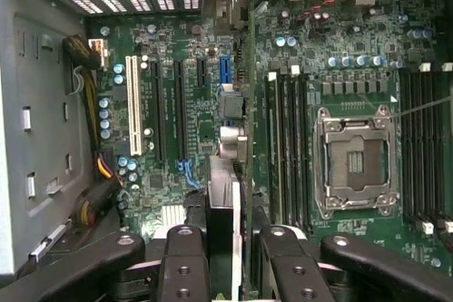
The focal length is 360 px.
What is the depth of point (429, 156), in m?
0.33
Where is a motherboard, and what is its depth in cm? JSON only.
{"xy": [350, 141], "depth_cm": 32.3}
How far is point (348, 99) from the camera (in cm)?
32.4
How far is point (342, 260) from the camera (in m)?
0.10
